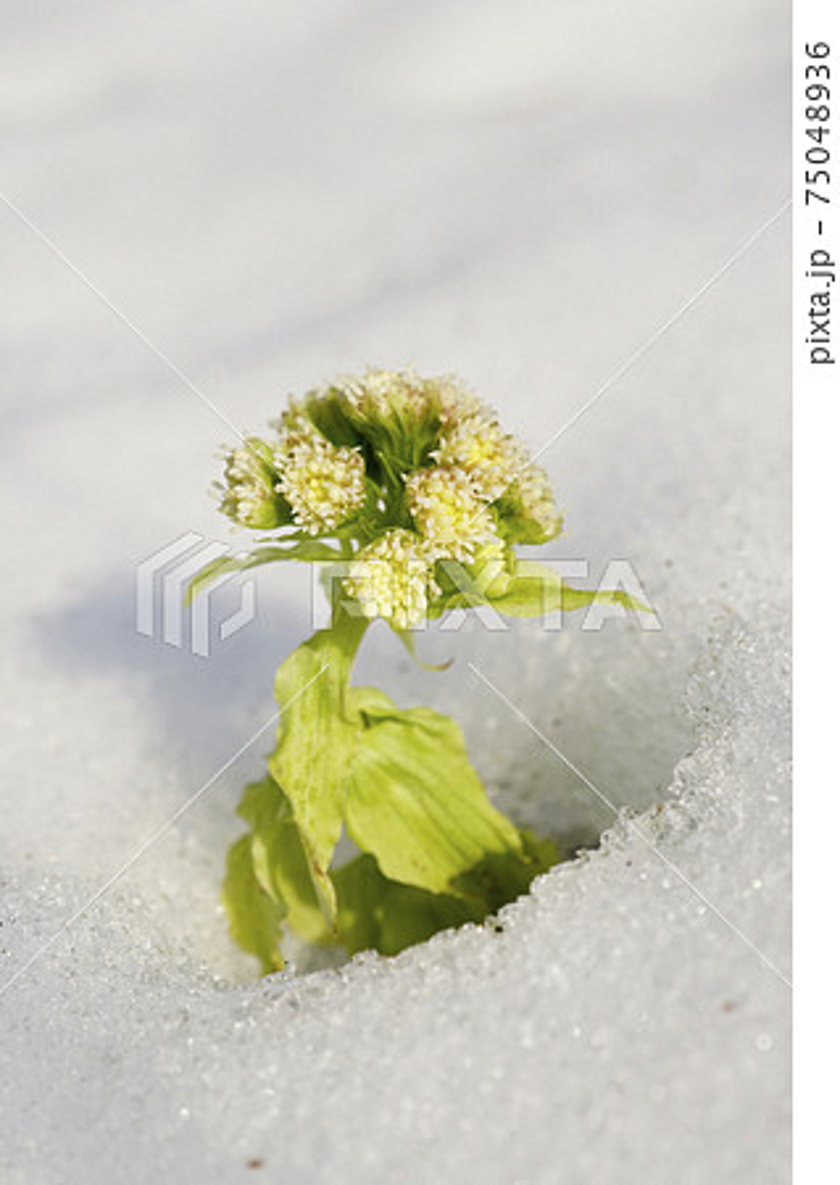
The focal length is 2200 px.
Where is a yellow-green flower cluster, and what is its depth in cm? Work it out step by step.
Position in the image: (393, 485)
Endpoints: (230, 462), (554, 506)
Size in the image = √((554 - 230)² + (506 - 462)²) = 327 px
Physical size ≈ 6.8 cm
Depth = focal length · physical size / size in the image = 2200 · 6.8 / 327 = 45.7 cm
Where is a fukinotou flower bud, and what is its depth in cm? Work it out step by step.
Position in the image: (319, 480)
Endpoints: (296, 430), (341, 525)
Size in the image = √((341 - 296)² + (525 - 430)²) = 105 px
Physical size ≈ 2.1 cm
Depth = focal length · physical size / size in the image = 2200 · 2.1 / 105 = 44.0 cm
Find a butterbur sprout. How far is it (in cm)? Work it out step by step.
Position in the image: (341, 736)
Endpoints: (362, 946), (409, 372)
Size in the image = √((409 - 362)² + (946 - 372)²) = 576 px
Physical size ≈ 12.2 cm
Depth = focal length · physical size / size in the image = 2200 · 12.2 / 576 = 46.6 cm
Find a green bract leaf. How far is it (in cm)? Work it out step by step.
Position in the image: (317, 741)
Endpoints: (330, 922), (338, 612)
Size in the image = √((338 - 330)² + (922 - 612)²) = 310 px
Physical size ≈ 6.6 cm
Depth = focal length · physical size / size in the image = 2200 · 6.6 / 310 = 46.8 cm
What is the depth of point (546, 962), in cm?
41.7
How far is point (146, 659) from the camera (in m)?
0.562
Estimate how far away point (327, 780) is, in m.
0.467
